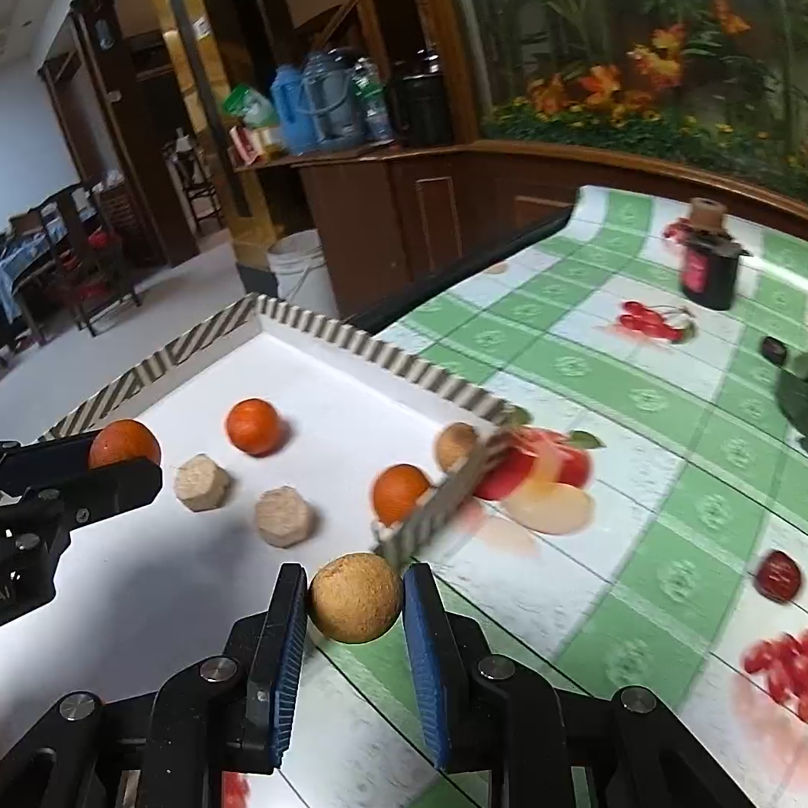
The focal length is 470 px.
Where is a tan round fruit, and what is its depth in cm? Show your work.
Position in the image: (357, 591)
Endpoints: (354, 553), (354, 642)
Size in pixels = 642 - 553 = 89 px
True size ~ 2.3 cm
Depth = focal length * true size / size in pixels = 470 * 2.3 / 89 = 12.1 cm
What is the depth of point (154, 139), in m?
2.755
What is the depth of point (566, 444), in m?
0.241
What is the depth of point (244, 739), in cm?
6.7
